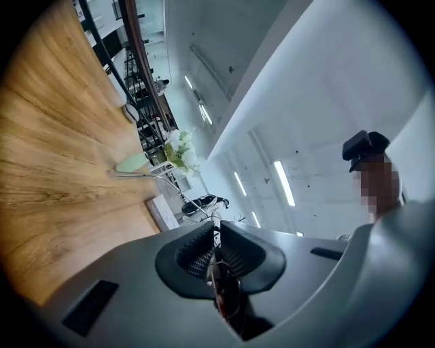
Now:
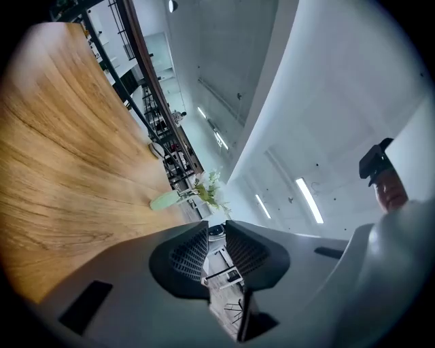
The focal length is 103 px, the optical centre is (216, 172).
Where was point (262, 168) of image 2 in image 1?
[244, 147]
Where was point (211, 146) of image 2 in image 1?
[194, 119]
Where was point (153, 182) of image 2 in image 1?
[122, 145]
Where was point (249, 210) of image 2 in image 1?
[227, 186]
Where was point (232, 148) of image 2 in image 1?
[216, 123]
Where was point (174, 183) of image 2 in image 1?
[151, 154]
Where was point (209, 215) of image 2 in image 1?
[188, 190]
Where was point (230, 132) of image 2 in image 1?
[215, 106]
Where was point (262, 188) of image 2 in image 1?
[241, 166]
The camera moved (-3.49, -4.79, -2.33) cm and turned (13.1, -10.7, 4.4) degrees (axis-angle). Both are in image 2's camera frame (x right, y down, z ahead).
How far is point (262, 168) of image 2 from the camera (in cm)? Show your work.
Same point in image 1: (244, 147)
Lens distortion: small
Corrected for the turn = (244, 147) rotated by (-13.1, 10.7, -4.4) degrees = (264, 167)
Parallax in x = 264 - 262 = 2 px, too small to triangulate
Depth by eye ≈ 392.1 cm
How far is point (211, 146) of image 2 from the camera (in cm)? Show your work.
Same point in image 1: (194, 119)
Lens distortion: small
Corrected for the turn = (194, 119) rotated by (-13.1, 10.7, -4.4) degrees = (212, 148)
Parallax in y = 148 - 146 = 2 px, too small to triangulate
Depth by eye ≈ 548.1 cm
